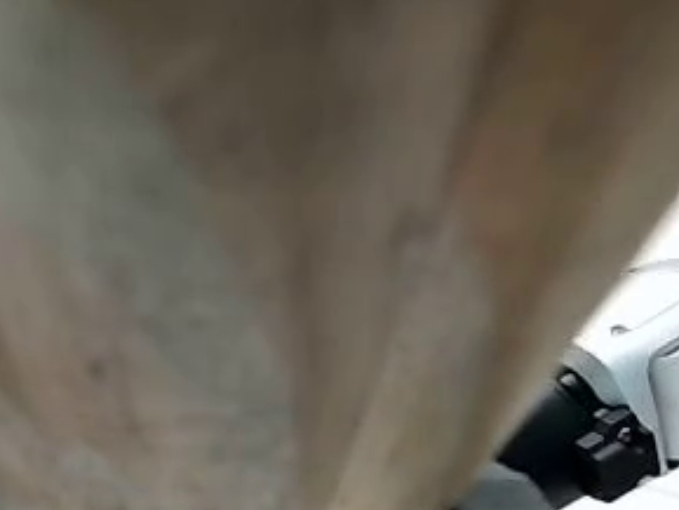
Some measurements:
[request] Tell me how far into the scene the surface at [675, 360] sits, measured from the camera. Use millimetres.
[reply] ~233 millimetres
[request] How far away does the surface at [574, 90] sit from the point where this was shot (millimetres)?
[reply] ~46 millimetres
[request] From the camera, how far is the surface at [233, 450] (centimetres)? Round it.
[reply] ~6 centimetres
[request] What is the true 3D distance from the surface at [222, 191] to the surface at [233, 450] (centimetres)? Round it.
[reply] ~2 centimetres
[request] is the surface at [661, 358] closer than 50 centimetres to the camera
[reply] Yes
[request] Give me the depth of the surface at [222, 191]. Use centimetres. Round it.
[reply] ~4 centimetres
